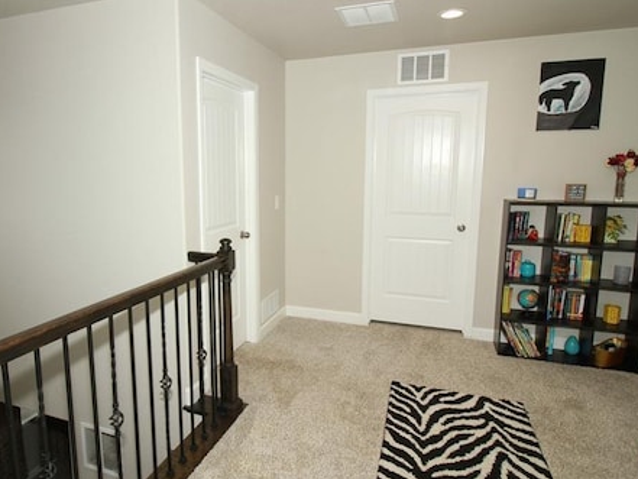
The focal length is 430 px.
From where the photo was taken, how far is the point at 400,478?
211cm

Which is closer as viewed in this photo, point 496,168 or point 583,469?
point 583,469

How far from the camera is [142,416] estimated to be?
283cm

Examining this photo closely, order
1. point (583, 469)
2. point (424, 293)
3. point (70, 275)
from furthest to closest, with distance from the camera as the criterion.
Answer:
point (424, 293) > point (70, 275) > point (583, 469)

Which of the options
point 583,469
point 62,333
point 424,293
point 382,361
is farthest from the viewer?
point 424,293

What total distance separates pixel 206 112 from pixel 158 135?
48 cm

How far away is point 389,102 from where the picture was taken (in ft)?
12.4

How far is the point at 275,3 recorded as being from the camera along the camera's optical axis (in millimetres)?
2553

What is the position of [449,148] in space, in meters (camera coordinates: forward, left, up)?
(3.71, -1.06, 0.76)

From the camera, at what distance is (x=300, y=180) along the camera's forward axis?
407 centimetres

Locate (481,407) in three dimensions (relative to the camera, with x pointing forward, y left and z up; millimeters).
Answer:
(2764, -979, -1031)

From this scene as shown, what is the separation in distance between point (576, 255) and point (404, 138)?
62.9 inches

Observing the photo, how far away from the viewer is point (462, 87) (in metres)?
3.58

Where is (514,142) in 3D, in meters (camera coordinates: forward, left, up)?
(3.57, -1.52, 0.77)

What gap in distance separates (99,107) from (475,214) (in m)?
2.96

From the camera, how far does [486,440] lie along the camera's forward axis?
2433 mm

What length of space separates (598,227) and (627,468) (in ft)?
5.61

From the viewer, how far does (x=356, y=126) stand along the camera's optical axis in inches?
152

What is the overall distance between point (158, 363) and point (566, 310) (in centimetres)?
302

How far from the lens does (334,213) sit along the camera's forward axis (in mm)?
4034

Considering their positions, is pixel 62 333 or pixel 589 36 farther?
pixel 589 36

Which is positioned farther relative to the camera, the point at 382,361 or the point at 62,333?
the point at 382,361

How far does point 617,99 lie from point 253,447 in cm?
347
